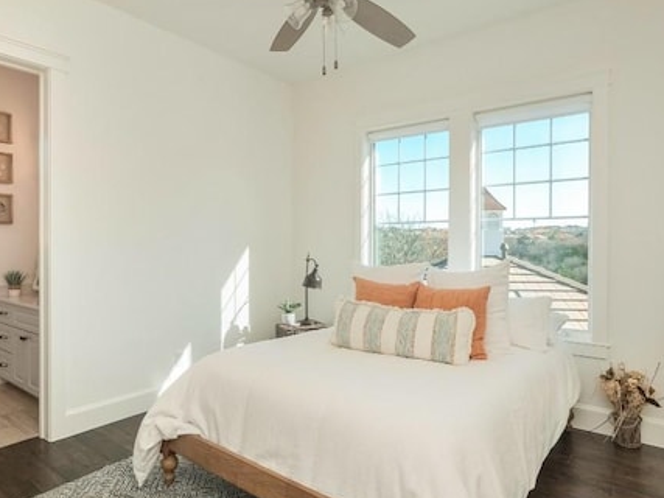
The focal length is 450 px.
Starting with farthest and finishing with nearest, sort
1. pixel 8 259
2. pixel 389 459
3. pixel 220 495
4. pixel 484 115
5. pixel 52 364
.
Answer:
pixel 8 259, pixel 484 115, pixel 52 364, pixel 220 495, pixel 389 459

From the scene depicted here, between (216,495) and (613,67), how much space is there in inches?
137

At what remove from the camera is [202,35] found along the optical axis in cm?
360

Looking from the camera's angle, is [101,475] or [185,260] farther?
[185,260]

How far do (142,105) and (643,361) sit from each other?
388cm

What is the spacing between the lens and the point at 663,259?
282cm

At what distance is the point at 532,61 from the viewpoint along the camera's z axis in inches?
129

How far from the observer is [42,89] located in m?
2.93

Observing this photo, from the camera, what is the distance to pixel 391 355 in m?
2.45

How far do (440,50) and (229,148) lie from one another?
77.6 inches

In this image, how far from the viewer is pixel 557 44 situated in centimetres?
318

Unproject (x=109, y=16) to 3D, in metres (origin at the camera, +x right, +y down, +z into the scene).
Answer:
(-1.56, -1.63, 3.20)

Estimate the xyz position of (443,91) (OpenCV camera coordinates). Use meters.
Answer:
(0.91, -1.28, 3.69)

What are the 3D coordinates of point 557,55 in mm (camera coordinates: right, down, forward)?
(1577, -1352, 3186)

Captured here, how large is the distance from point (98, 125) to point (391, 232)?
97.8 inches

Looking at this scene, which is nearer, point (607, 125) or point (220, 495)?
point (220, 495)

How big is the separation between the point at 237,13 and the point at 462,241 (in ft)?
7.81

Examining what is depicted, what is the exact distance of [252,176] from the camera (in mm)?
4293

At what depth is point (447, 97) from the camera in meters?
3.66

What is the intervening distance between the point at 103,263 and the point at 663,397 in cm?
377

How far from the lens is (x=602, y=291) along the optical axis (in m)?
3.02

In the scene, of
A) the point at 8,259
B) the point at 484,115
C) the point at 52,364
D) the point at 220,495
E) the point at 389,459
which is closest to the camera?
the point at 389,459

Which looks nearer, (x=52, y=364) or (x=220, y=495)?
(x=220, y=495)
